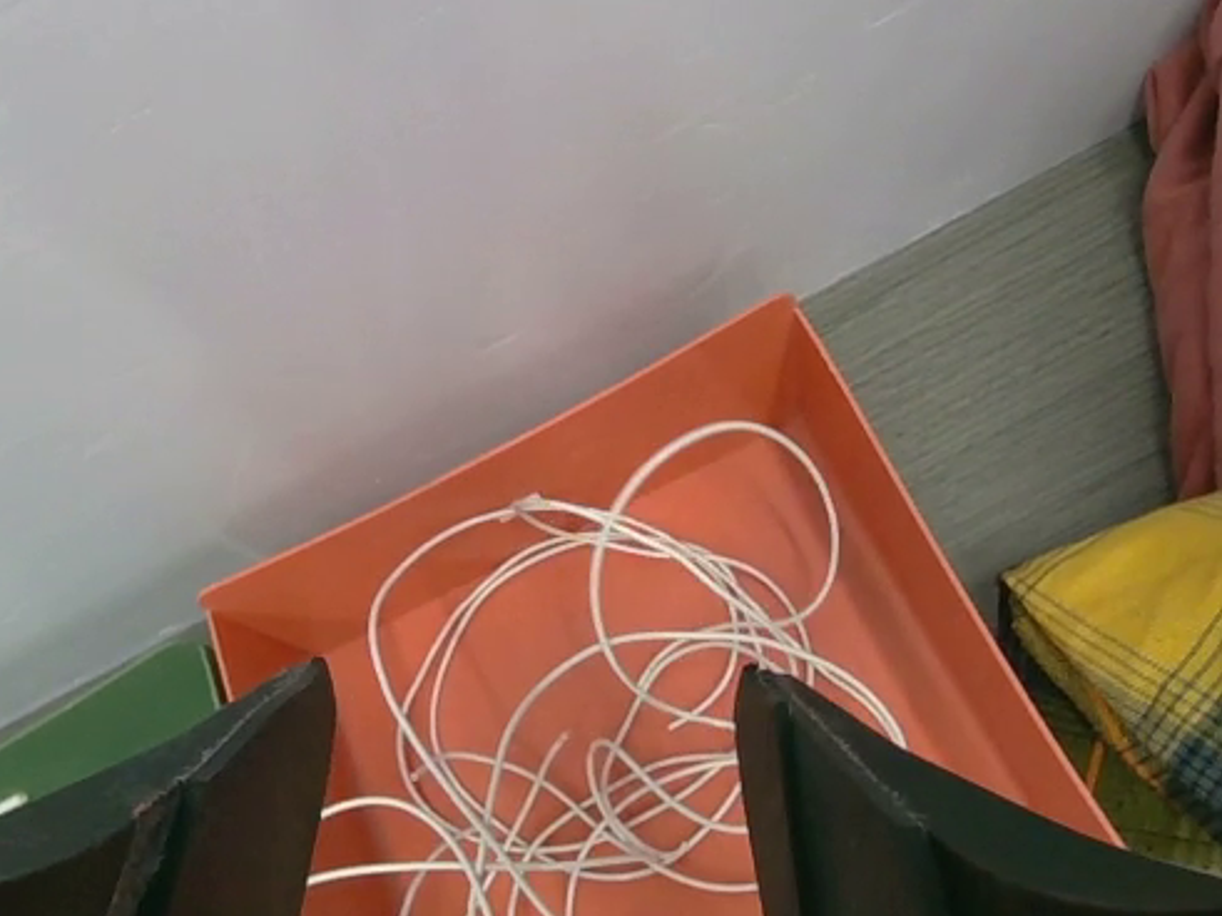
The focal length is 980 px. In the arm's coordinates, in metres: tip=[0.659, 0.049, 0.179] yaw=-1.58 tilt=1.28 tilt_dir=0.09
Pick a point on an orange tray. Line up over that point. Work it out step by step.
Orange tray: at (894, 621)
Spot straight below the gripper: (693, 831)
Error right in the picture ≈ 0.060 m
Error up in the picture ≈ 0.057 m
Picture right, in the arm's axes = (cos(yaw), sin(yaw)) = (cos(-1.58), sin(-1.58)) = (-0.009, -1.000)
Picture up, in the arm's axes = (-sin(yaw), cos(yaw)) = (1.000, -0.009)
Move = error right · picture right + error up · picture up = 0.060 · (-0.009, -1.000) + 0.057 · (1.000, -0.009) = (0.056, -0.061) m
Goal = tip + move = (0.659, 0.049) + (0.056, -0.061) = (0.715, -0.012) m
Distance to move = √(0.056² + (-0.061)²) = 0.083 m
Lined up before the move (within 0.02 m)? 0.083 ≥ 0.02, so no
